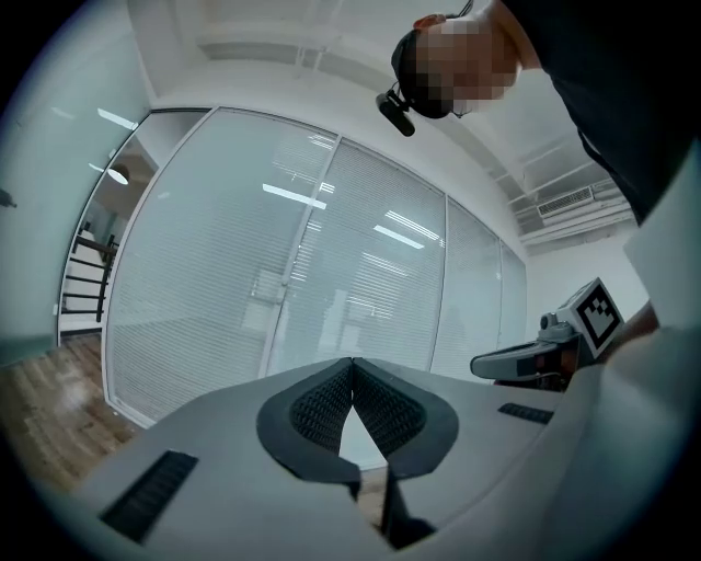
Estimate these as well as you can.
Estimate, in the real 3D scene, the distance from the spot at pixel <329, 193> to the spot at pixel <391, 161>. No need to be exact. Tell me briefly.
Somewhere around 64 centimetres.

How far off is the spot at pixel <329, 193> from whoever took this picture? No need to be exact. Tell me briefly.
It's roughly 92 centimetres from the lens.

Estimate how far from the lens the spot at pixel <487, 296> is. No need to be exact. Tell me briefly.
130 centimetres from the camera.

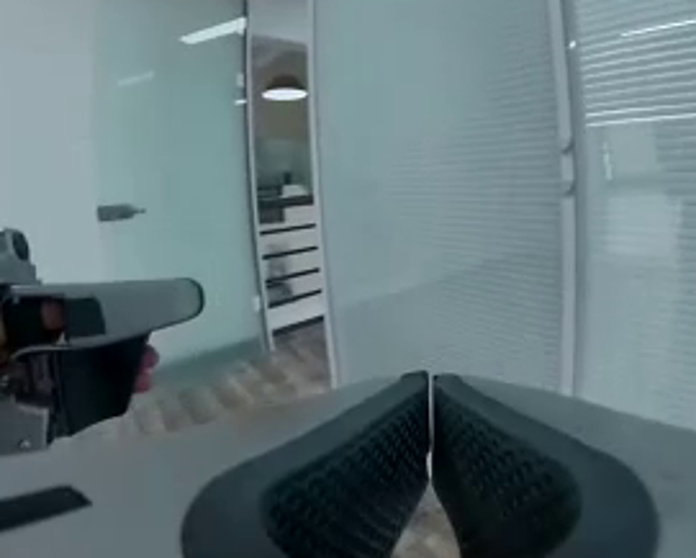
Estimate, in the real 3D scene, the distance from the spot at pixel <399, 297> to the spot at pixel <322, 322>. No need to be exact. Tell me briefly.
Somewhere around 147 centimetres.

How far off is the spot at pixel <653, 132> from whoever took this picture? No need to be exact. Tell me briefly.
It's roughly 53 centimetres from the lens.

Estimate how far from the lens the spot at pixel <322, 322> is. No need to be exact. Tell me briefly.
269 centimetres from the camera.

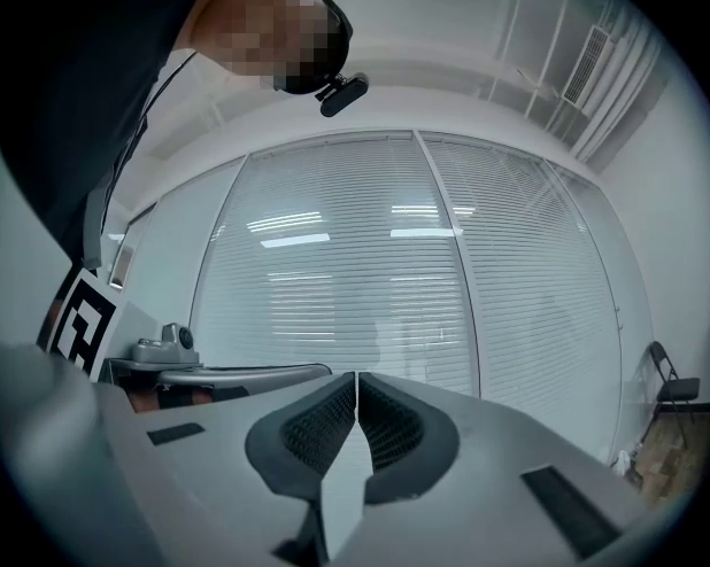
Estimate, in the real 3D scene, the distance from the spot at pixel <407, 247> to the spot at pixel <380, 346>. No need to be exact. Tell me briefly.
Somewhere around 32 centimetres.

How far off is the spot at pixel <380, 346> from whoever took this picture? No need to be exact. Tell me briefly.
It's roughly 46 centimetres from the lens.

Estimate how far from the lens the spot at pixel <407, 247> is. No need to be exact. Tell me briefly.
55 centimetres from the camera.

